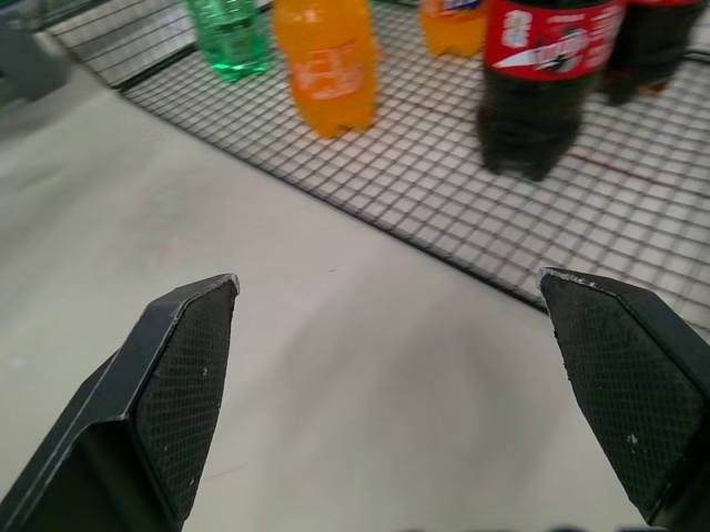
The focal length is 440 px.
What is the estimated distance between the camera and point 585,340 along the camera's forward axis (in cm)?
8.5

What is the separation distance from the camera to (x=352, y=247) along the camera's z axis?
0.247 m

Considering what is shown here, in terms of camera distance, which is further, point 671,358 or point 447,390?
point 447,390

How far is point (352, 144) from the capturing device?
311 millimetres

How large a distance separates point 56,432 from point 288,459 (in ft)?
0.441

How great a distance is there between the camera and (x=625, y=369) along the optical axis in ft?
0.239

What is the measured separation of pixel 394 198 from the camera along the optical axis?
0.268 m

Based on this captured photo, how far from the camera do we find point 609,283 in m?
0.082

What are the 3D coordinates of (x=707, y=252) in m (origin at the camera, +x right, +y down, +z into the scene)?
(0.177, -0.007, 0.215)

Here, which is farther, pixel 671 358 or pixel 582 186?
pixel 582 186

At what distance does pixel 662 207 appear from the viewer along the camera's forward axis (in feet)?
0.774

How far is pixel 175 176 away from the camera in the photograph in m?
0.312

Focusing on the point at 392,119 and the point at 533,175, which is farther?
the point at 392,119

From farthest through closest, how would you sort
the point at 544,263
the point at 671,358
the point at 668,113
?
the point at 668,113 → the point at 544,263 → the point at 671,358

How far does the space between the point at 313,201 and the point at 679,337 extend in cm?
22.8

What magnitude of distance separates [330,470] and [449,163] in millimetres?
199

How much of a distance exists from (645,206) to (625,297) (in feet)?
0.668

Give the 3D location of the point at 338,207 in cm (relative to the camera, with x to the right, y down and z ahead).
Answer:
(-0.6, -3.6, 27.0)

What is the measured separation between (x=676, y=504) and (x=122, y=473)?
0.257 ft

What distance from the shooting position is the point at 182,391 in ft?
0.231

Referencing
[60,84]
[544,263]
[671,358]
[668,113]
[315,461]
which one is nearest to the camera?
[671,358]

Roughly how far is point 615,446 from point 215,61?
0.407 metres

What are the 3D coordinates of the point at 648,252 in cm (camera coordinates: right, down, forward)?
(15.1, -0.7, 21.9)
